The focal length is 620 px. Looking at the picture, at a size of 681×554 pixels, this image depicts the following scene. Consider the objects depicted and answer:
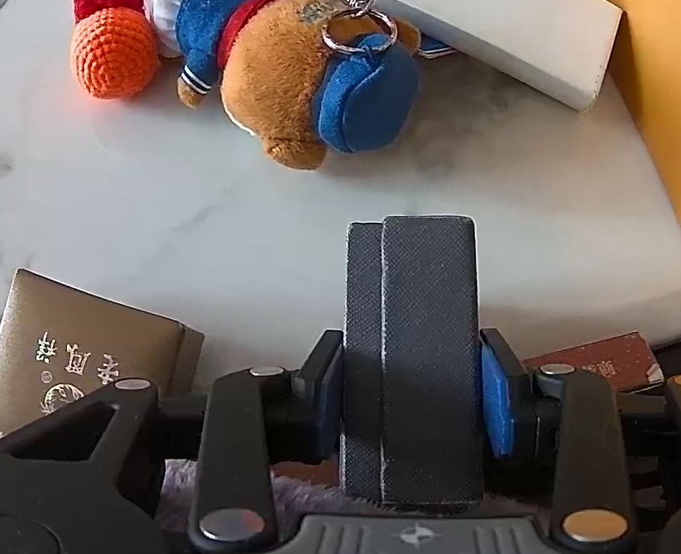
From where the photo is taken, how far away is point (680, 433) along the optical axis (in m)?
0.078

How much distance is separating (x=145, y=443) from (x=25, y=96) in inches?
9.82

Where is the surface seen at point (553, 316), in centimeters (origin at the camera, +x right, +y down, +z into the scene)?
(8.1, 1.7, 22.8)

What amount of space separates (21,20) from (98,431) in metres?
0.300

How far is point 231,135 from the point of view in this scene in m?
0.262

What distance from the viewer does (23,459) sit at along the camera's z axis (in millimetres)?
77

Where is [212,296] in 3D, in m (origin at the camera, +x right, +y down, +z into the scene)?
(-0.048, 0.008, 0.229)

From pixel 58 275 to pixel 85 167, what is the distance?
5.2 centimetres

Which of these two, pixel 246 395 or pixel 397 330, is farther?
pixel 397 330

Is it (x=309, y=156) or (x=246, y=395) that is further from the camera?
(x=309, y=156)

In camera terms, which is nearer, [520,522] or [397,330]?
[520,522]

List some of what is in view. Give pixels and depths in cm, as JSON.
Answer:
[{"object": "white flat box", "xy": [463, 8], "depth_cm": 24.7}, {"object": "blue cap", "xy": [367, 99], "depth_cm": 21.2}, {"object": "dark grey textured block", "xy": [414, 290], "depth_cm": 14.0}, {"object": "orange crochet ball", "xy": [113, 54], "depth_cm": 23.9}]

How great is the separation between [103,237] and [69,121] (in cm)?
6.8

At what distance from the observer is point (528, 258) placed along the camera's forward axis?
239 millimetres

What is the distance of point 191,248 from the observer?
0.778ft

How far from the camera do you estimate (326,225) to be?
9.57 inches

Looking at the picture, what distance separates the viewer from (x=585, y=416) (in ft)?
0.272

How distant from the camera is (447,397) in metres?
0.132
